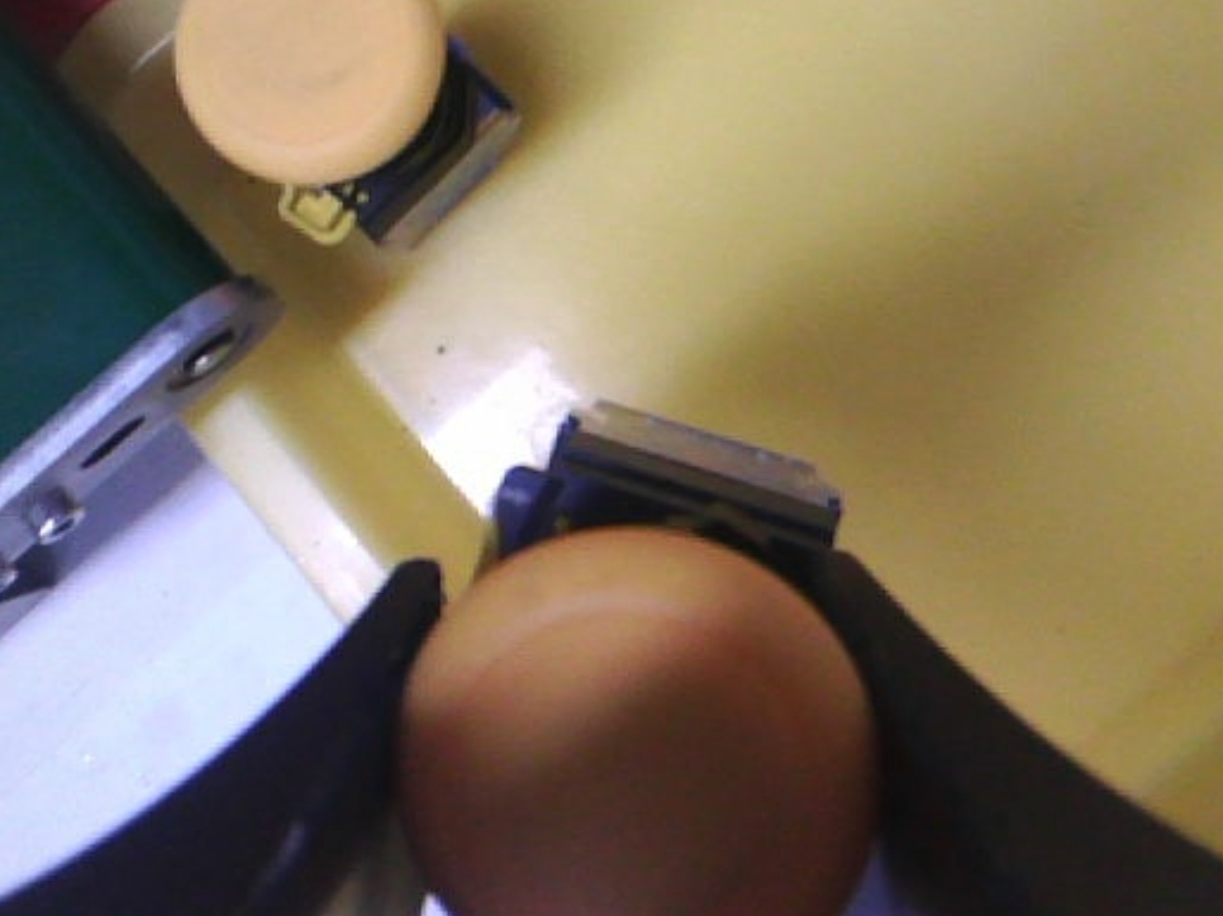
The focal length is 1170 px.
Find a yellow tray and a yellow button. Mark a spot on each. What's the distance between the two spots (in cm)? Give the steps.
Yellow tray: pixel (943, 170), depth ≈ 23.8 cm
Yellow button: pixel (308, 44), depth ≈ 16.7 cm
Offset in the image plane ≈ 11.0 cm
Depth offset = 23.8 - 16.7 = 7.1 cm
Distance = √(offset in the image plane² + depth offset²) = √(11.0² + 7.1²) = 13.1 cm
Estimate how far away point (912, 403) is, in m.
0.24
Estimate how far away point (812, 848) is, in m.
0.08
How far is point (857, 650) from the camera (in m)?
0.09
